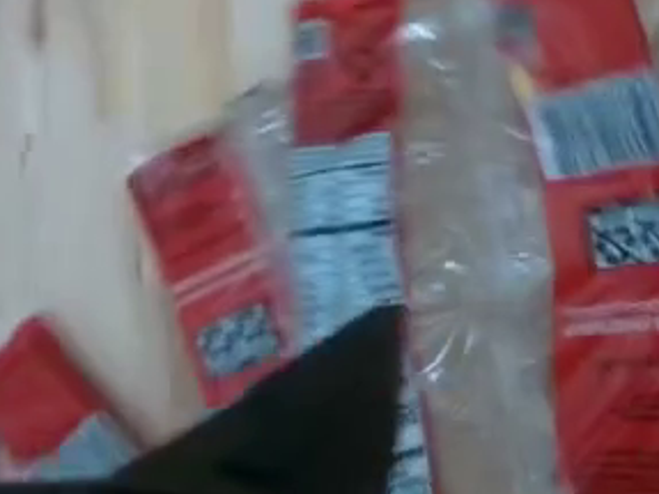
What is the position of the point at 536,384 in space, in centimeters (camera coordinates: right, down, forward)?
(5.9, 3.9, 20.6)

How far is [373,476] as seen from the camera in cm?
9.2

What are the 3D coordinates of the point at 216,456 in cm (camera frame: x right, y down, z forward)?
(-0.9, 1.8, 6.9)

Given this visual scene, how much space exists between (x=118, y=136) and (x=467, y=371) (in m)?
0.176

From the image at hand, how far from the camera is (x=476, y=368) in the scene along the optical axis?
214 millimetres

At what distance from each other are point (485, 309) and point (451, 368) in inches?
0.79

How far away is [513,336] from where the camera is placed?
212mm

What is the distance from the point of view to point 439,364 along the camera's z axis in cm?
21.8

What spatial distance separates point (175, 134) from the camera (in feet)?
0.990

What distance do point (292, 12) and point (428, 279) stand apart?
124mm

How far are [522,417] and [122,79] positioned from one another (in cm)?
21.0

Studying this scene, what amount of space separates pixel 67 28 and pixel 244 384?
0.607ft

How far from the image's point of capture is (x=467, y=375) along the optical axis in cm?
21.5

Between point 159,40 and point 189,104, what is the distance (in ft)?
0.109

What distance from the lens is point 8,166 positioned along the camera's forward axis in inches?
13.24

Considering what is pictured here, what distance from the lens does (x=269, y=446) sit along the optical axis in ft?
0.226

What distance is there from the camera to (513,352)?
0.691ft

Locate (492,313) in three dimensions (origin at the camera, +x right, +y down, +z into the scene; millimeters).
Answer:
(48, 20, 215)
